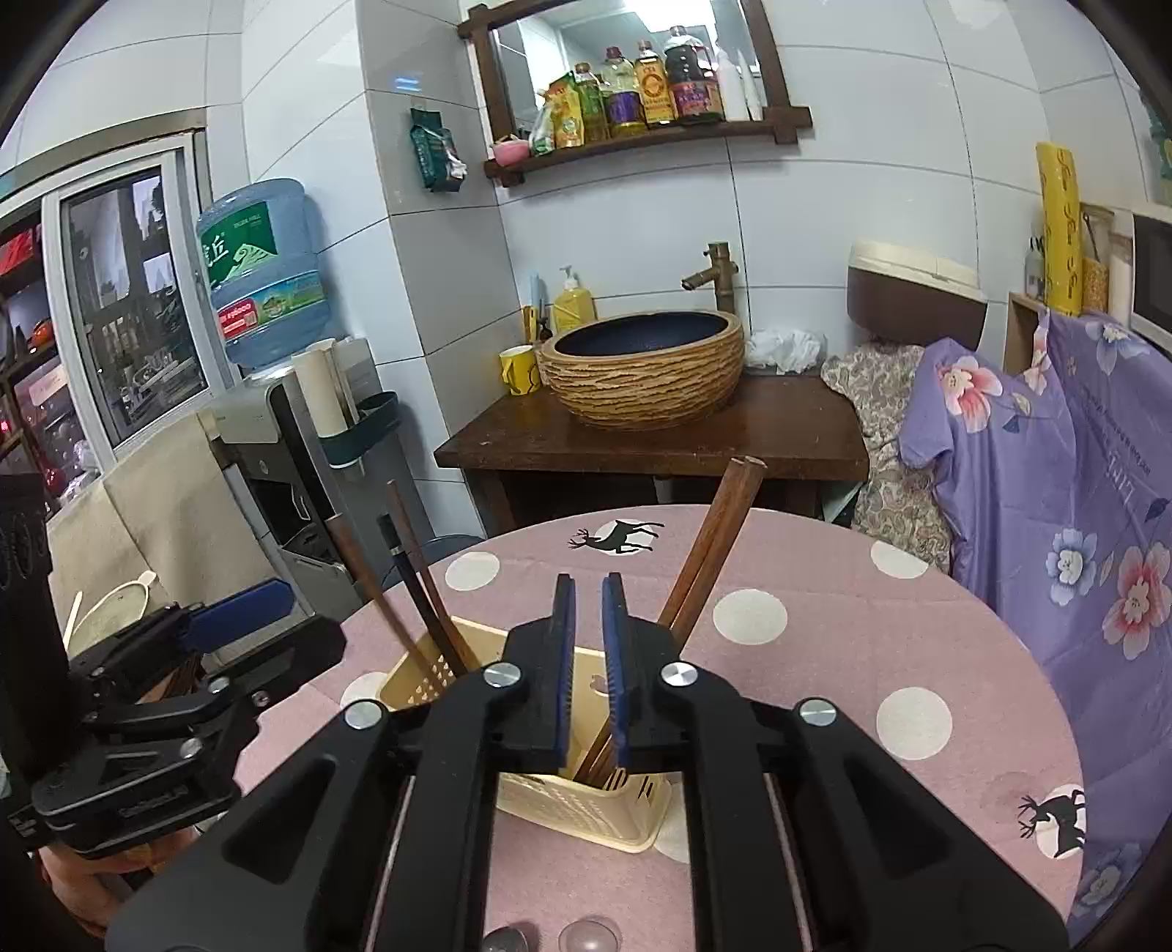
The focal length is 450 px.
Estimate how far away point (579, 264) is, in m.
1.037
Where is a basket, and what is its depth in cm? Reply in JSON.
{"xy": [624, 818], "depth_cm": 17.2}
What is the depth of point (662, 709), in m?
0.073
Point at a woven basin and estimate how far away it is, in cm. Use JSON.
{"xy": [653, 368], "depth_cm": 67.2}
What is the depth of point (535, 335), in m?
1.089
